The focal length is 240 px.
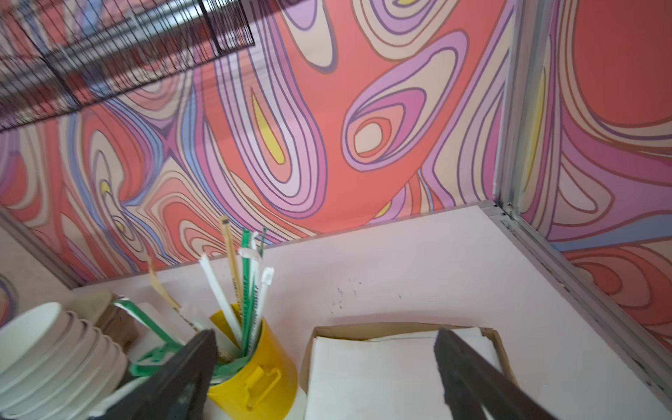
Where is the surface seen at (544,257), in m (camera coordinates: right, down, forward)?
(0.370, 0.076, 0.395)

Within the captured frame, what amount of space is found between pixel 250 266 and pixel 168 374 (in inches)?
8.29

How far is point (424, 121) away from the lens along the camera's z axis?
461 mm

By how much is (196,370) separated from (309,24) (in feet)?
1.56

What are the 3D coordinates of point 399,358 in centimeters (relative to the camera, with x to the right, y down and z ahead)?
(8.6, 16.0, 26.9)

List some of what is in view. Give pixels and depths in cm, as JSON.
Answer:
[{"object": "straw pot", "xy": [255, 370], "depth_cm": 24.3}, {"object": "napkin box", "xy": [382, 370], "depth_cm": 26.7}]

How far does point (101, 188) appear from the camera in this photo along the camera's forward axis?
0.58 m

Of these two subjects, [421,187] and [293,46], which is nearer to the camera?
[293,46]

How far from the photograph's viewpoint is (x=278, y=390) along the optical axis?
0.27 m

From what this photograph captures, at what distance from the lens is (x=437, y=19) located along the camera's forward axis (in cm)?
38.3

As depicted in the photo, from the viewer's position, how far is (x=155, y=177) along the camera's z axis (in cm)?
55.6

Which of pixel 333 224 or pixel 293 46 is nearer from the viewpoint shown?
pixel 293 46

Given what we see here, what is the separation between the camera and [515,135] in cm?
43.2

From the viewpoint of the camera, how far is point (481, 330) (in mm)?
260

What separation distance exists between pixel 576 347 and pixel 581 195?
19.6 centimetres

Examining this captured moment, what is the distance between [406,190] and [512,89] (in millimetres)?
243

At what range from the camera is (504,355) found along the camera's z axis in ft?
0.78

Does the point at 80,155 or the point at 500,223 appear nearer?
the point at 500,223
